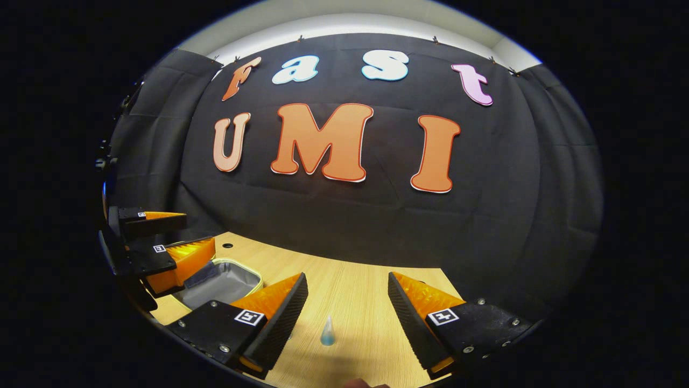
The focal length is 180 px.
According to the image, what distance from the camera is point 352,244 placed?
0.632 m

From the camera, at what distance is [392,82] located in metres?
0.473

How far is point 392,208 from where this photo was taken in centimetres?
57.1

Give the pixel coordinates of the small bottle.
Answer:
[327,331]

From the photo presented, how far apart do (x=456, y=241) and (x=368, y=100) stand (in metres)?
0.676

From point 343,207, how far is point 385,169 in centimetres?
20.6

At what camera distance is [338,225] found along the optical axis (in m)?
0.620

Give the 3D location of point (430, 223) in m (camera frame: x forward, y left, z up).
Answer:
(0.559, -0.302, -0.099)

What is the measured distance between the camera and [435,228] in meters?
0.560

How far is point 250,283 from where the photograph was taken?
414 mm

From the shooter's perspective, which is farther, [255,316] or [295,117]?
[295,117]

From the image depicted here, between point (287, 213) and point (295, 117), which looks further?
point (287, 213)

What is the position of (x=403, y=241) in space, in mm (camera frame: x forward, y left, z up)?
(590, -211, -176)

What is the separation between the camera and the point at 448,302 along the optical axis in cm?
7.8

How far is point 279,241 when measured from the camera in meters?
0.691

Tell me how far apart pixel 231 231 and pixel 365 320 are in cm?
77.9

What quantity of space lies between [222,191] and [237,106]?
0.476m

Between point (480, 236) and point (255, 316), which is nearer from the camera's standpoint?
point (255, 316)
